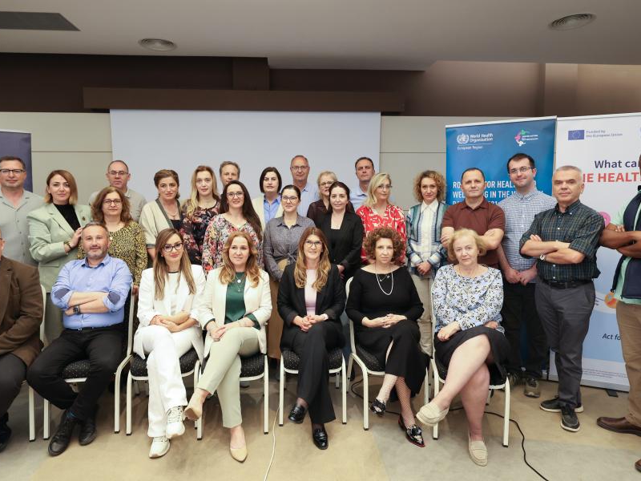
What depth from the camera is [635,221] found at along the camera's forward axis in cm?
255

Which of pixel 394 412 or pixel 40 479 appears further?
pixel 394 412

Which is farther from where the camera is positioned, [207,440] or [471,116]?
[471,116]

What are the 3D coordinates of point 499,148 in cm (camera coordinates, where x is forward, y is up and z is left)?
(377, 87, -171)

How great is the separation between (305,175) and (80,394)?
281 centimetres

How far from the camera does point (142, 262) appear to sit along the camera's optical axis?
10.2ft

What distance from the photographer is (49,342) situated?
2.92m

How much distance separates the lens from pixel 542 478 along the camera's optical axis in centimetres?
226

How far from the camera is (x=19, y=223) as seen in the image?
10.5 ft

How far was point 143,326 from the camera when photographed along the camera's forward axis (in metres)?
2.72

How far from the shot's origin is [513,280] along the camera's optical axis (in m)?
3.29

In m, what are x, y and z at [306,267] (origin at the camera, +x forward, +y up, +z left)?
(3.04, -0.21, 0.11)

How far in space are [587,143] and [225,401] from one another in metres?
3.59

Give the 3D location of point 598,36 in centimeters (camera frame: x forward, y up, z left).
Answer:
(462, 236, -322)

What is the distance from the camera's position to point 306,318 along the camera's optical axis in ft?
9.36

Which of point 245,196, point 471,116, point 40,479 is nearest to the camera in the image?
point 40,479

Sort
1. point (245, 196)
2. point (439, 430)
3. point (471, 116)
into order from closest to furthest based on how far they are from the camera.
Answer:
point (439, 430) < point (245, 196) < point (471, 116)

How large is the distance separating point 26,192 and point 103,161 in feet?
6.92

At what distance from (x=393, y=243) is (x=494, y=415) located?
4.91 ft

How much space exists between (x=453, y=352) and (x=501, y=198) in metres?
1.87

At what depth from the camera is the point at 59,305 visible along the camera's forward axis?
2651 mm

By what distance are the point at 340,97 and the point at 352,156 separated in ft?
2.71

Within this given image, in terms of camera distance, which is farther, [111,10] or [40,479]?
[111,10]
